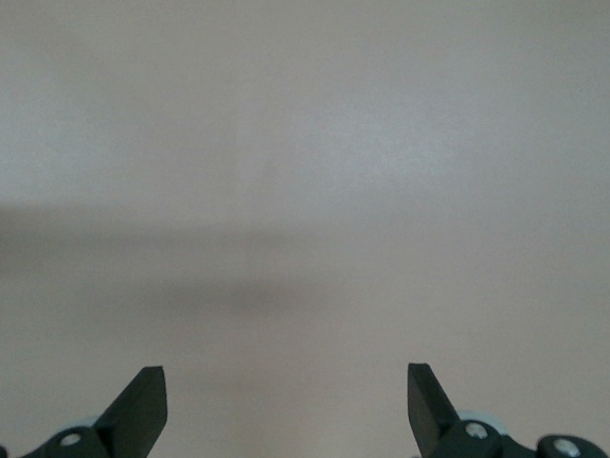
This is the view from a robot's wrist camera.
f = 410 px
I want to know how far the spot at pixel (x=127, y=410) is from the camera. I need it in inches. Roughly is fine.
5 in
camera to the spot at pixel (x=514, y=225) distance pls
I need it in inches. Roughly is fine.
23 in
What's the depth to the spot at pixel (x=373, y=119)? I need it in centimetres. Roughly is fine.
58 cm
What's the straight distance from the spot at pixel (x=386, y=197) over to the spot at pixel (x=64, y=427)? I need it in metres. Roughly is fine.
0.61 m
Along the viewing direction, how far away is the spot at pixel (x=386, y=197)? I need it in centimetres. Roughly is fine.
59 cm
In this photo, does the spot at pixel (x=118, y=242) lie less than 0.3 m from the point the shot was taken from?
no
